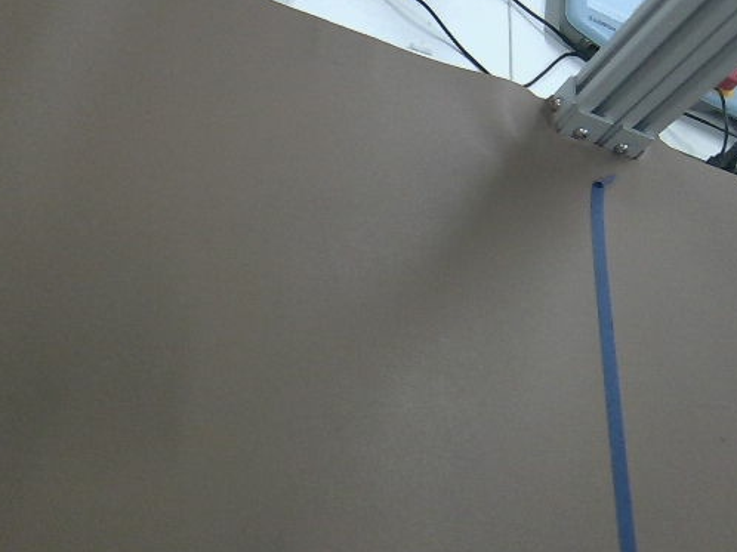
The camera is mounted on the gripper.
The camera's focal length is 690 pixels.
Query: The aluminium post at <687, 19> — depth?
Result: Around 38.7 centimetres
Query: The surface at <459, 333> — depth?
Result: Around 36.2 centimetres
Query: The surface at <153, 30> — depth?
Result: Around 37.8 centimetres
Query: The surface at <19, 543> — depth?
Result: Around 24.2 centimetres
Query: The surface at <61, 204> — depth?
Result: Around 30.9 centimetres
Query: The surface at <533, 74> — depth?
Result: Around 66.7 centimetres
